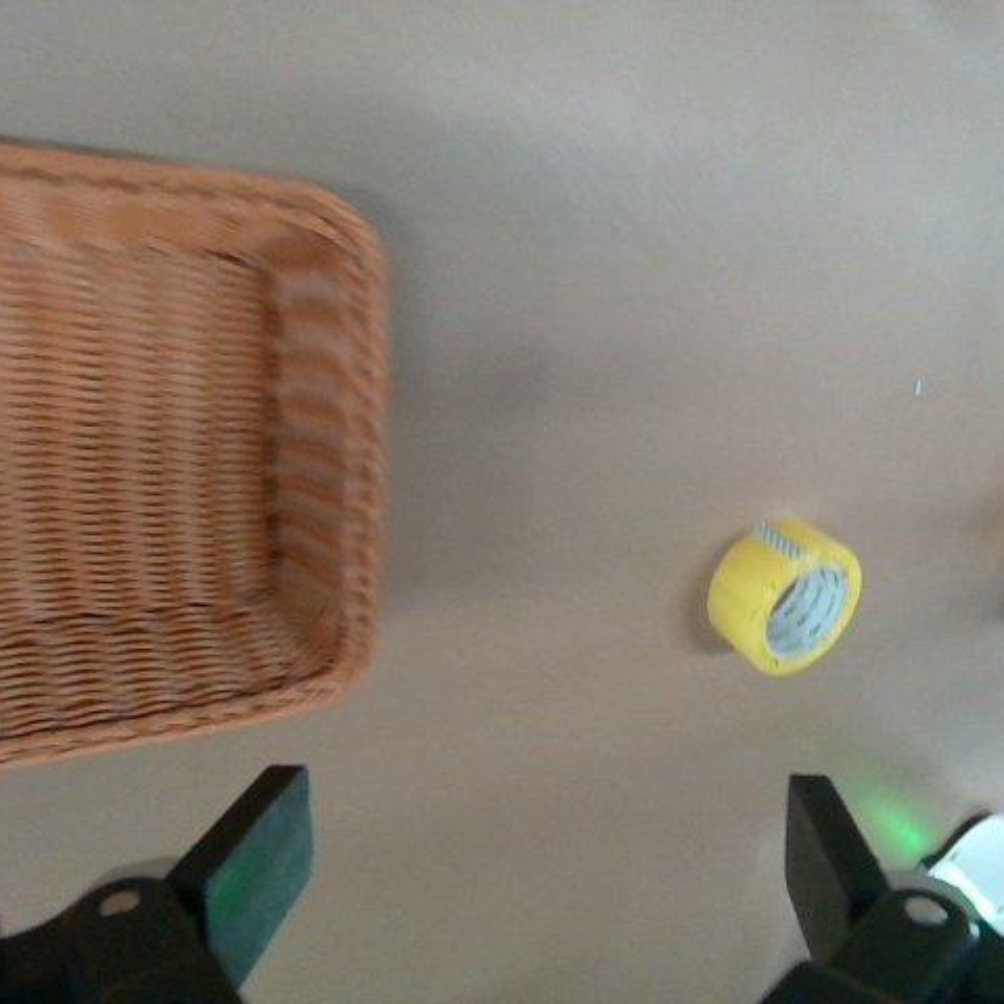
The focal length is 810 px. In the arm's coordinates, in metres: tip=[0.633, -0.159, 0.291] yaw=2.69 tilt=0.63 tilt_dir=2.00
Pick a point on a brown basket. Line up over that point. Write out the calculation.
Brown basket: at (155, 335)
Spot straight below the gripper: (286, 415)
Offset right in the image ≈ -0.046 m
Offset up in the image ≈ 0.043 m
Image right, in the arm's axes = (cos(yaw), sin(yaw)) = (cos(2.69), sin(2.69)) = (-0.900, 0.436)
Image up, in the arm's axes = (-sin(yaw), cos(yaw)) = (-0.436, -0.900)
Move = offset right × image right + offset up × image up = -0.046 × (-0.900, 0.436) + 0.043 × (-0.436, -0.900) = (0.023, -0.059) m
Goal = tip + move = (0.633, -0.159) + (0.023, -0.059) = (0.656, -0.218) m
Length of the move = √(0.023² + (-0.059)²) = 0.063 m
Lined up before the move (within 0.02 m)? 0.063 ≥ 0.02, so no
